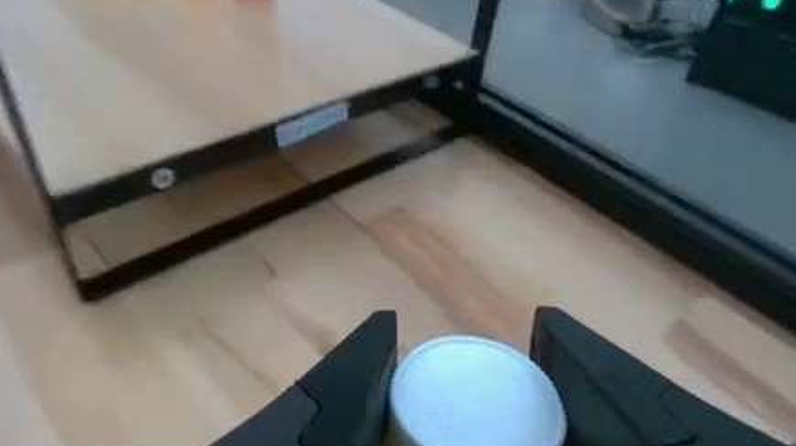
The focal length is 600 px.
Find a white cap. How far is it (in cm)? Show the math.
Location: (478, 415)
Edge pixels: (391, 401), (561, 445)
Apparent size = √((561 - 391)² + (445 - 401)²) = 176 px
True size ≈ 2.4 cm
Depth = focal length · true size / apparent size = 600 · 2.4 / 176 = 8.2 cm
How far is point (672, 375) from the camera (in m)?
0.211
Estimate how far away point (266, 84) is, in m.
0.243
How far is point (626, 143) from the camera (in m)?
2.027
